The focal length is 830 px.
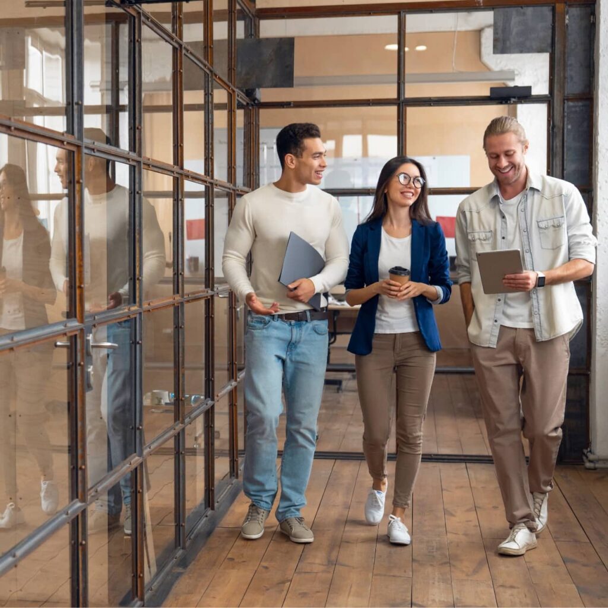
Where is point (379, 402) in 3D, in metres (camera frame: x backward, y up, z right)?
(-3.21, -0.38, 0.29)

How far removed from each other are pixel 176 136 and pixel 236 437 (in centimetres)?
166

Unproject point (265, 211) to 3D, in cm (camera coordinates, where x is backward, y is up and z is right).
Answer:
(-318, 35, -15)

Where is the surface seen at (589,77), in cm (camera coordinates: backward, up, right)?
(-430, 117, 148)

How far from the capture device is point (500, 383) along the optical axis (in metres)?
3.13

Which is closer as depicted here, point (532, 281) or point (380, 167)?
point (532, 281)

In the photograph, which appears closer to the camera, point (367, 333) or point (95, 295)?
point (95, 295)

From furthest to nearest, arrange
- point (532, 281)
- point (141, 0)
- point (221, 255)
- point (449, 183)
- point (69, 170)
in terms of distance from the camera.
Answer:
point (449, 183) > point (221, 255) > point (532, 281) > point (141, 0) > point (69, 170)

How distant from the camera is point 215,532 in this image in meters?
3.38

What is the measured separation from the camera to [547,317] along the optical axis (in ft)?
9.96

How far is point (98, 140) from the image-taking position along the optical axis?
2.11 meters

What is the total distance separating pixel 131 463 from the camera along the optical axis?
2410mm

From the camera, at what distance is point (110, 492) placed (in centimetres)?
227

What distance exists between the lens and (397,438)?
3.29 m

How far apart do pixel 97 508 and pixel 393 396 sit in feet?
10.1

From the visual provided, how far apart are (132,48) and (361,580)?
189 cm

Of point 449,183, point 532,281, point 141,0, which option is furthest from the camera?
point 449,183

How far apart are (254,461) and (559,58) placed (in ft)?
8.64

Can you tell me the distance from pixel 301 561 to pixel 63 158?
1820mm

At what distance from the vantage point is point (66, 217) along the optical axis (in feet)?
6.28

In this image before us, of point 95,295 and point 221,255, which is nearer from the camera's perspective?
point 95,295

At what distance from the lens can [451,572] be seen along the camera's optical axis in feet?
9.69

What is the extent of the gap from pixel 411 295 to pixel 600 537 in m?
1.26
